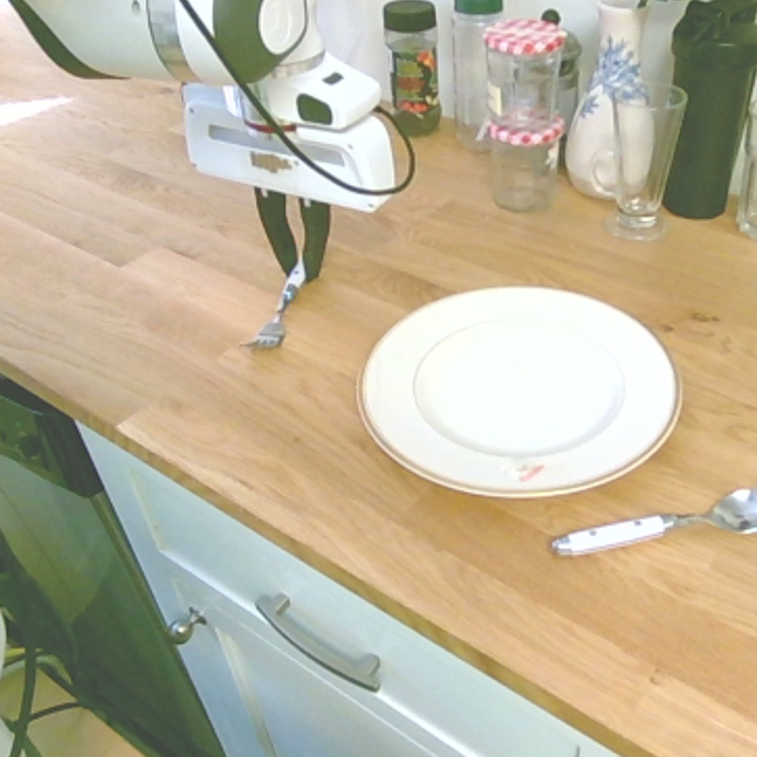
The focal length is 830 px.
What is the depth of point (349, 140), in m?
0.666
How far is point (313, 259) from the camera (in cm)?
77.9
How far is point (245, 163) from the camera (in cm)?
73.6
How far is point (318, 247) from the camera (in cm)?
76.7
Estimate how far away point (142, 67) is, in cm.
56.8
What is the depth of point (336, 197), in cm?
71.4
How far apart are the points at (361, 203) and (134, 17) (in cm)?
22.5
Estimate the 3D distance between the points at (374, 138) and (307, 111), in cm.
5.8
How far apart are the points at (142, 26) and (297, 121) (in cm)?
14.5
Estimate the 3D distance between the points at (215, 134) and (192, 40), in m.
0.201
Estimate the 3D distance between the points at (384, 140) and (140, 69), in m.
0.198
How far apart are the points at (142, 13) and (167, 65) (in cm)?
3.5
